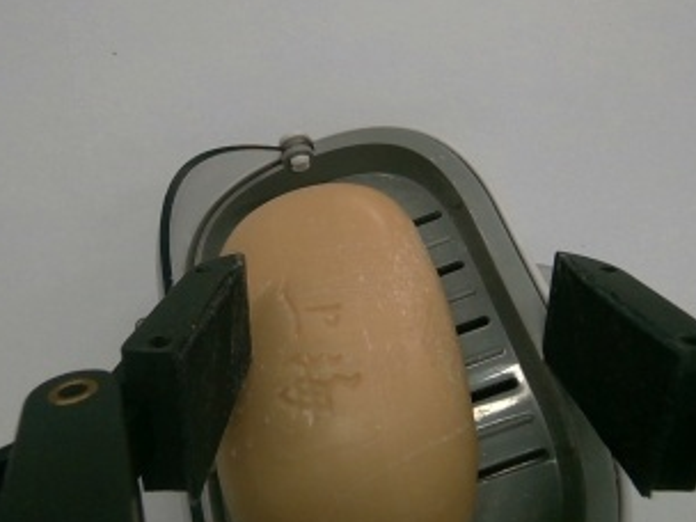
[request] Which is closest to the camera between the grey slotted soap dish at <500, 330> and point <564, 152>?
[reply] the grey slotted soap dish at <500, 330>
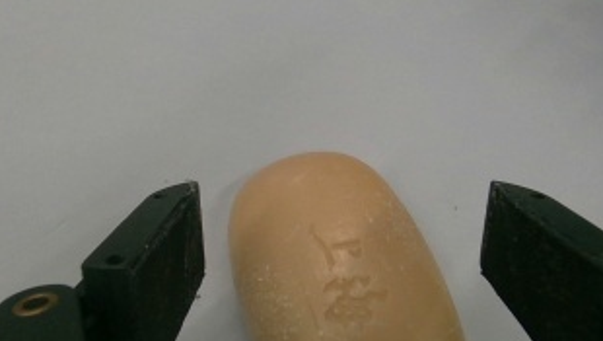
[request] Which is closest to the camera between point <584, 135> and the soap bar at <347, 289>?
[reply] the soap bar at <347, 289>
